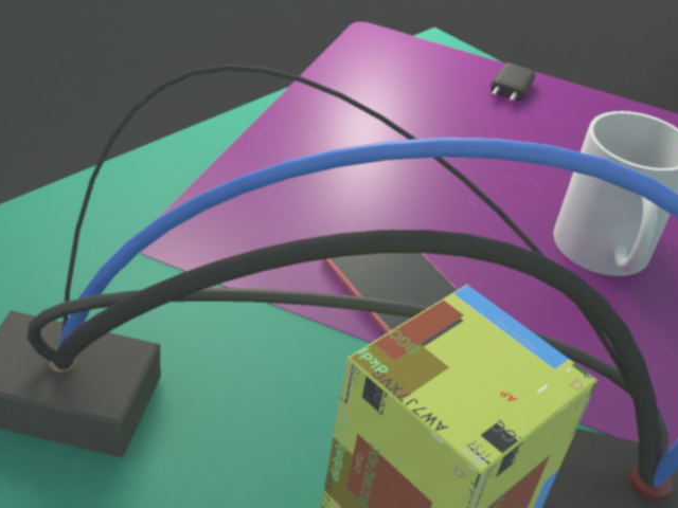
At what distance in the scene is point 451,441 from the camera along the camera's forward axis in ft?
1.090

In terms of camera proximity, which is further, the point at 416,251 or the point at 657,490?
the point at 657,490

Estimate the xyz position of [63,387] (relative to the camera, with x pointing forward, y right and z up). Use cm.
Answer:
(55.3, -16.7, -8.1)

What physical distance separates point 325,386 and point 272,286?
4.10 inches

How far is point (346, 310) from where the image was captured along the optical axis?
68.3 cm

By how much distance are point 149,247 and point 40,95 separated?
2.014 m

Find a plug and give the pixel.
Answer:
(513, 82)

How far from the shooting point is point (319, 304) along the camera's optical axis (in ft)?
1.727

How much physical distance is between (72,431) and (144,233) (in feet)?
0.432

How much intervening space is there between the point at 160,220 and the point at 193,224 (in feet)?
0.717

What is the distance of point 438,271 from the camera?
717 millimetres

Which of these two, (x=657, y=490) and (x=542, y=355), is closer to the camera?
(x=542, y=355)

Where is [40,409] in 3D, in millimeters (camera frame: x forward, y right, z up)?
(545, -178, -93)

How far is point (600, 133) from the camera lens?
747 millimetres

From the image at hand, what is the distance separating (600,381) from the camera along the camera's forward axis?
2.157 ft

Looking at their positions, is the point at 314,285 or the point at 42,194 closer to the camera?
the point at 314,285

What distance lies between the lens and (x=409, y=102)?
0.925m

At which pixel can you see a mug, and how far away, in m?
(612, 211), 0.713 m

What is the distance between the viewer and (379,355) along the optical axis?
0.361m
